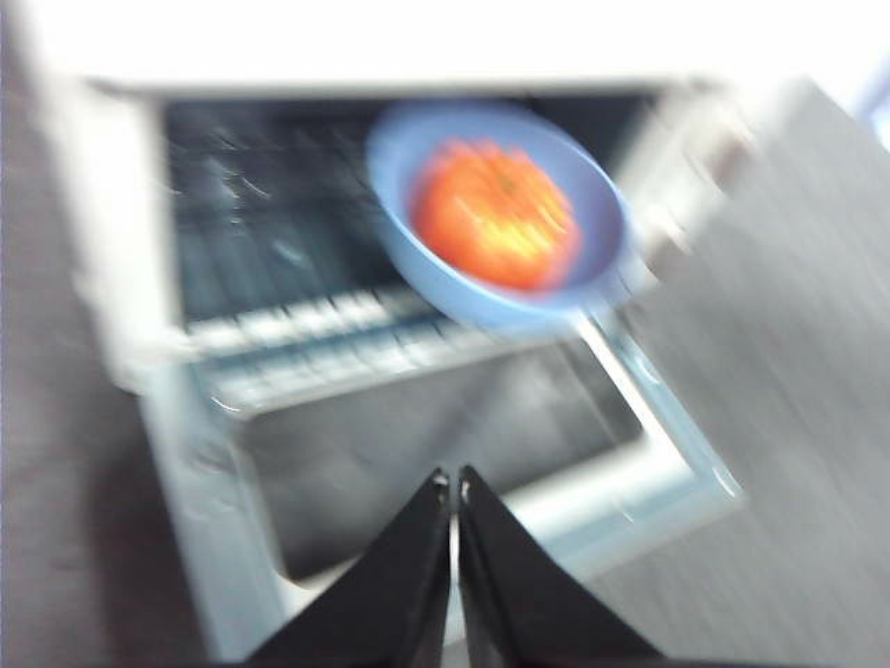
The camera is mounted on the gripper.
the blue bowl at (412, 131) left or right of hand = left
in-hand camera vertical offset from the tool axis to the orange pumpkin at (492, 215) = up by 1.7 centimeters
the orange pumpkin at (492, 215) L/R of the gripper = right
the blue bowl at (412, 131) axial distance ahead of gripper = 25.0 centimeters
remaining TCP advance to the orange pumpkin at (492, 215) = 20.4 centimeters
